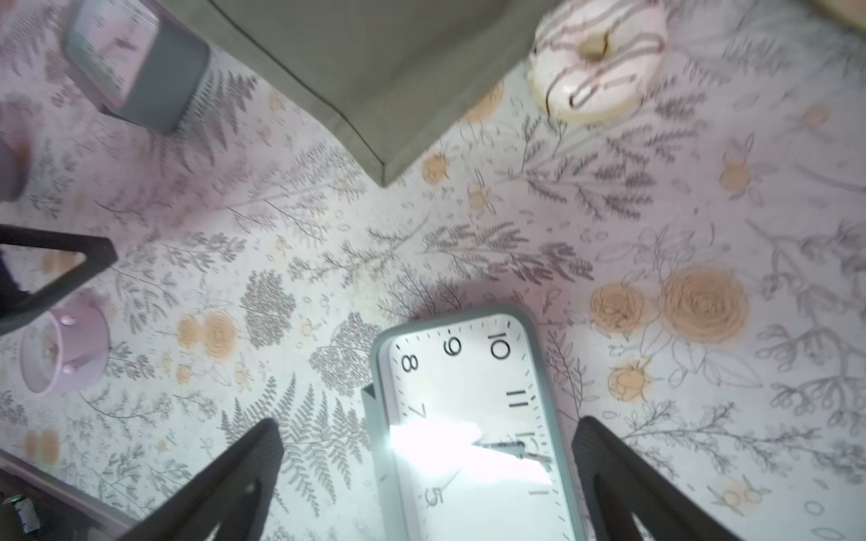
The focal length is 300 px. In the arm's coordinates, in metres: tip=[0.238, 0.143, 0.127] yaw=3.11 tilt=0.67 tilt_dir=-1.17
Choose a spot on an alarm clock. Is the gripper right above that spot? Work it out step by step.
Alarm clock: pixel (468, 398)
Spot straight below the gripper: (476, 379)
Gap right in the picture ≈ -0.005 m
Gap up in the picture ≈ -0.011 m
Picture right, in the arm's axes = (cos(yaw), sin(yaw)) = (cos(3.11), sin(3.11)) = (-1.000, 0.032)
Picture up, in the arm's axes = (-sin(yaw), cos(yaw)) = (-0.032, -1.000)
Move = gap right × picture right + gap up × picture up = -0.005 × (-1.000, 0.032) + (-0.011) × (-0.032, -1.000) = (0.005, 0.011) m
New position = tip + move = (0.238, 0.143) + (0.005, 0.011) = (0.243, 0.154) m
Distance to move = √(0.005² + 0.011²) = 0.012 m
Lined up (within 0.02 m)? 0.012 < 0.02, so yes
